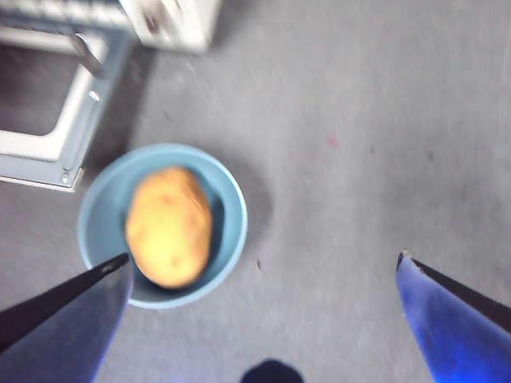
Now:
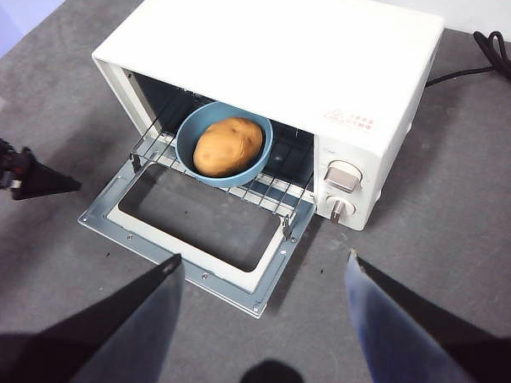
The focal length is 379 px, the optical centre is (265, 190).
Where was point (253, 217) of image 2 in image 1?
[53, 68]
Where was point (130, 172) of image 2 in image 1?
out of view
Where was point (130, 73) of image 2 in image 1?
out of view
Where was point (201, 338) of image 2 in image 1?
[6, 246]
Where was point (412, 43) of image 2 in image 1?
out of view
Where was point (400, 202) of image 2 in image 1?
[253, 8]
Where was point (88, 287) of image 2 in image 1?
out of view
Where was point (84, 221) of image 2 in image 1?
out of view
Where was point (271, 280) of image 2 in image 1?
[83, 136]
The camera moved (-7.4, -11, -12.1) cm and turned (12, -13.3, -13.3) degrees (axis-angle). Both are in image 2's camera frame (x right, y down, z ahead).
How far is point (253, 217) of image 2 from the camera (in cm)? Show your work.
In image 1: (53, 68)
Lens distortion: small
Without the rotation = (53, 68) rotated by (-12, 13.3, 13.3) degrees = (184, 128)
Parallax in y = 128 − 217 = -89 px
Pixels from centre = 128 − 190 = -62 px
Depth = (focal length × move down − pixels from centre × move ahead) ÷ parallax = (379 × (-11) − (-62) × (-12.1)) ÷ (-89) = (-4169 − 750.2) ÷ (-89) = -4919.2 ÷ (-89) = 55.3 cm
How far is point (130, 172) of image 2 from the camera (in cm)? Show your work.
In image 1: out of view, so can't triangulate
Depth ≈ 59.0 cm
